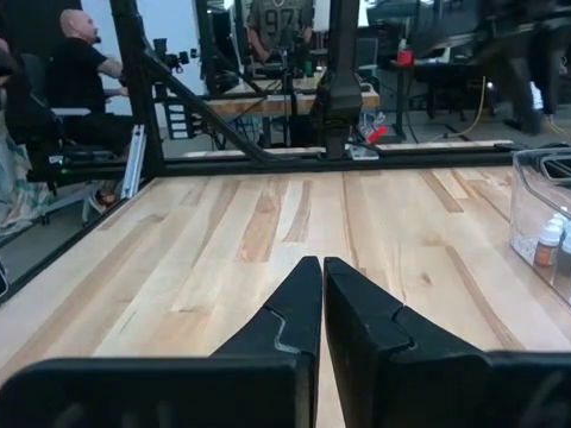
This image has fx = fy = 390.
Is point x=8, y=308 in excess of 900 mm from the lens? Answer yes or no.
no
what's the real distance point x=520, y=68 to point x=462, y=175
371 mm
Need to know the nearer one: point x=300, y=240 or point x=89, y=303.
point x=89, y=303
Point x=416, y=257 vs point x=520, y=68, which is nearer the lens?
point x=520, y=68
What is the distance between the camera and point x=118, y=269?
468 mm
